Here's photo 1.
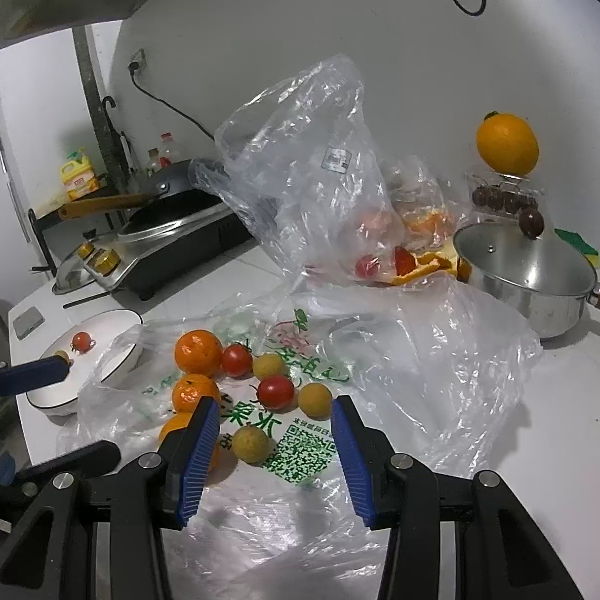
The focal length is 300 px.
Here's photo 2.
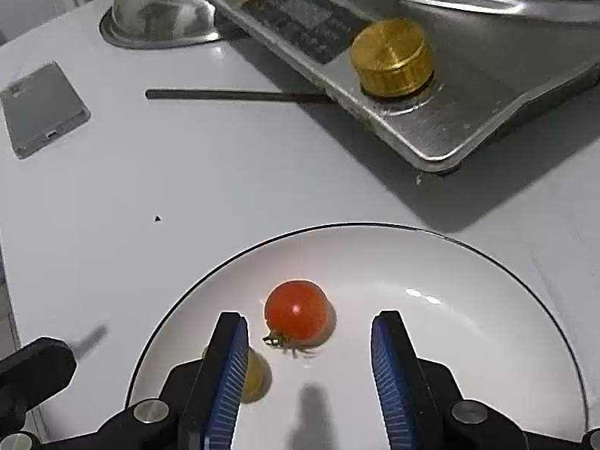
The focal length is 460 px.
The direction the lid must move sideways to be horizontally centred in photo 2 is right.
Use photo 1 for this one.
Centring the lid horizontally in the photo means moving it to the left.
